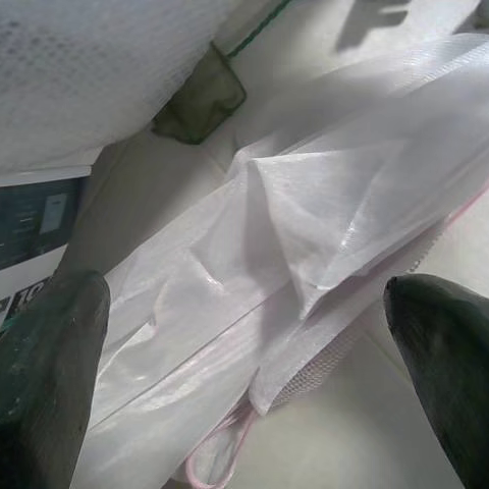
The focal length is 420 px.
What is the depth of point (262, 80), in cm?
41.9
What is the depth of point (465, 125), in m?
0.268
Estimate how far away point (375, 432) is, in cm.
38.7
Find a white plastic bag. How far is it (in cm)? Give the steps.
Position in the image: (229, 305)
Opposite edges: (230, 178), (358, 315)
Span in pixels = √((358 - 230)² + (315 - 178)²) = 187 px
Real span ≈ 14.7 cm
Depth = focal length × real span / span in pixels = 420 × 14.7 / 187 = 33.0 cm
